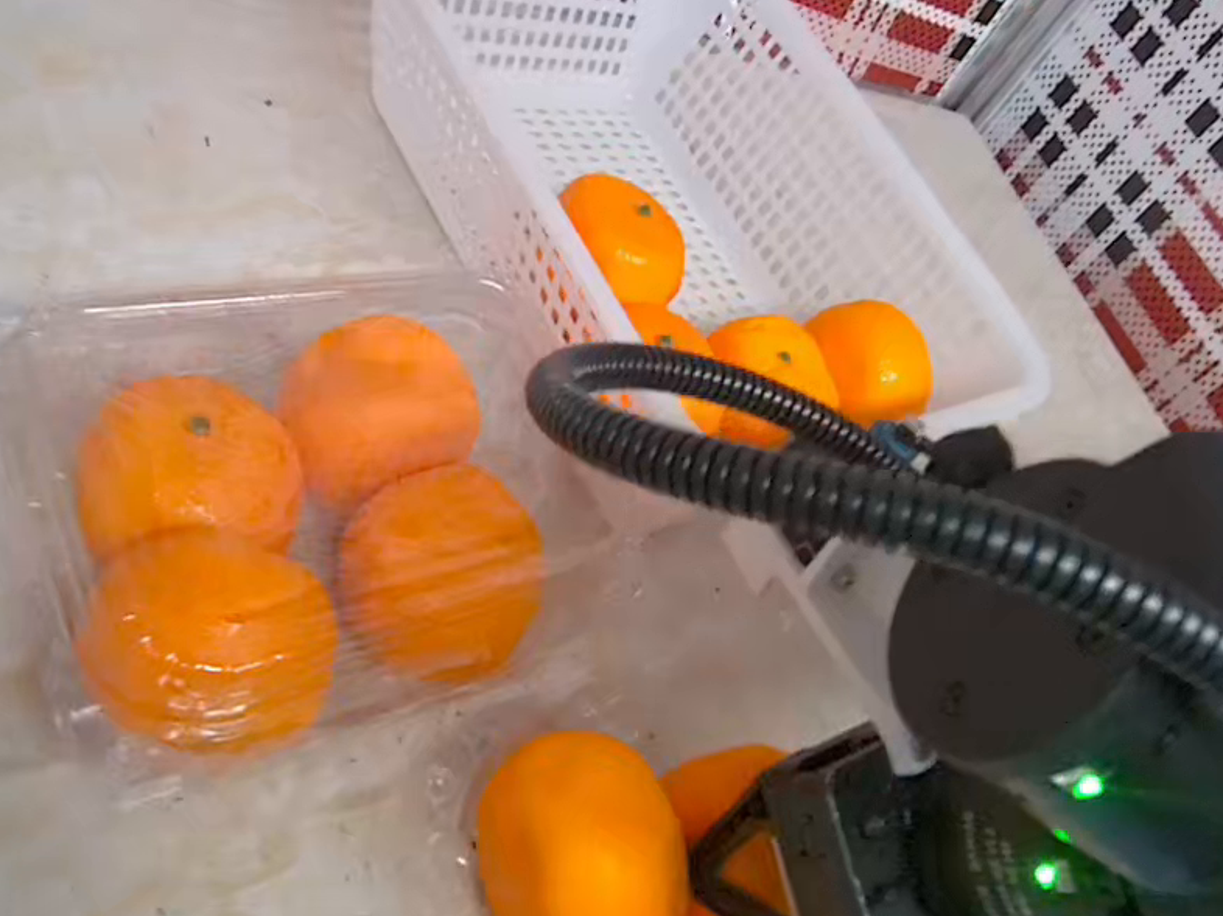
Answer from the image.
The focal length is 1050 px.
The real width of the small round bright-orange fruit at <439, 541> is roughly 71 millimeters.
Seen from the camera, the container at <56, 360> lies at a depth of 396 millimeters.
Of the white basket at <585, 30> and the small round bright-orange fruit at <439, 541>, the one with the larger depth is the white basket.
